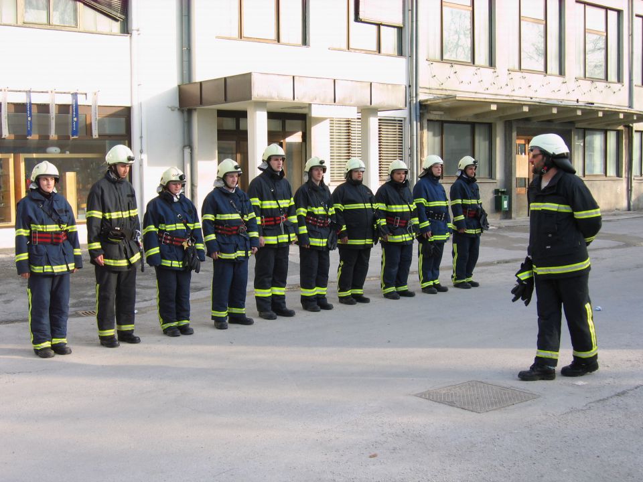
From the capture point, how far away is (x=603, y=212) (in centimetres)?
2859

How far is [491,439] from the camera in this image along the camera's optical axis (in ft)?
16.6

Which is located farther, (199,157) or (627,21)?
(627,21)

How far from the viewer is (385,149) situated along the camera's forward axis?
21719mm

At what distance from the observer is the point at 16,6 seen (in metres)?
15.6

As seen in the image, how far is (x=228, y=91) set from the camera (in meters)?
16.4

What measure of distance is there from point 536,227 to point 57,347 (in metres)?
4.85

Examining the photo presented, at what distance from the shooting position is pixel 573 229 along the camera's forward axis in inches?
253

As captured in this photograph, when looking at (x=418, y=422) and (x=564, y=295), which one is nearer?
(x=418, y=422)

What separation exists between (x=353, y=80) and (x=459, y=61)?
6.76 meters

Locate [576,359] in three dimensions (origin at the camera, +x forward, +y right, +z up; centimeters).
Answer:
(659, 223, -104)

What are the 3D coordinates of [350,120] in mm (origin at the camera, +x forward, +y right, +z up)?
(20609, 796, 3286)

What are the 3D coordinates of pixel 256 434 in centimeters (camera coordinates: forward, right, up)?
(523, -45, -135)

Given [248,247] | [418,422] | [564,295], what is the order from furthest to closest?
[248,247]
[564,295]
[418,422]

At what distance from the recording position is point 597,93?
27.8 metres

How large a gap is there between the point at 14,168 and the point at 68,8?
12.0ft

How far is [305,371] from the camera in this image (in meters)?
6.94

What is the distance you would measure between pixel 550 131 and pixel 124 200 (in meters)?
20.9

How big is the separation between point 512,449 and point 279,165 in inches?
222

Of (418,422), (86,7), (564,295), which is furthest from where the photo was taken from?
(86,7)

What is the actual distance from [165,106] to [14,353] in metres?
10.6

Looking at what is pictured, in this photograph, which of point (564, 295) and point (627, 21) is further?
point (627, 21)

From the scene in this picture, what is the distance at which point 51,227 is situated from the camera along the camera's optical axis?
25.1 feet
